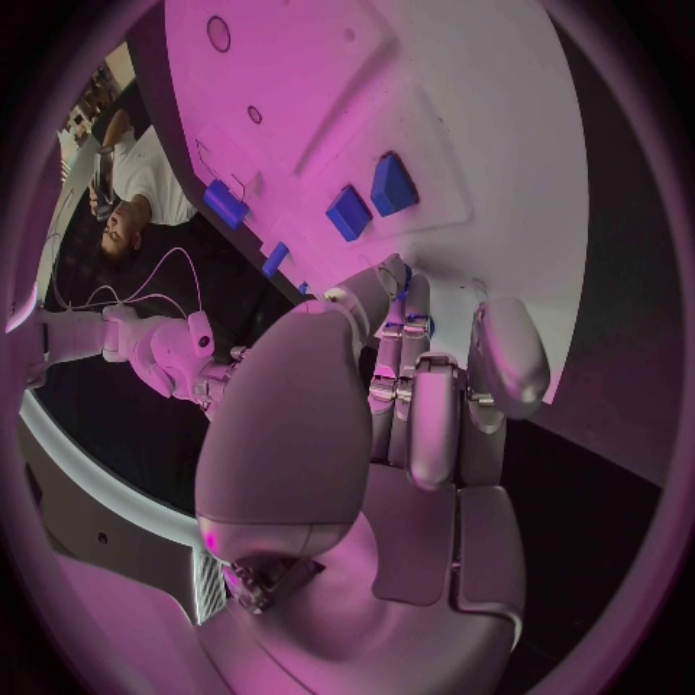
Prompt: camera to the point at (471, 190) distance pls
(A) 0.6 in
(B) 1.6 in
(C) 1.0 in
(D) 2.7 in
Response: D

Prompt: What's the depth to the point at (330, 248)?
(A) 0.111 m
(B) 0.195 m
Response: B

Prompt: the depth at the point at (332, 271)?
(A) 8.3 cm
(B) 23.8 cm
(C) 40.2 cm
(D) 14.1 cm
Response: B

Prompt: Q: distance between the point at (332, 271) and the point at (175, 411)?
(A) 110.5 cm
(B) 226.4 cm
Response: A

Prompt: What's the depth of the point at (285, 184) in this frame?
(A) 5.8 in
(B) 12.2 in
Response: A

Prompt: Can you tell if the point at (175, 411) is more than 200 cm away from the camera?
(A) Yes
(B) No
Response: B

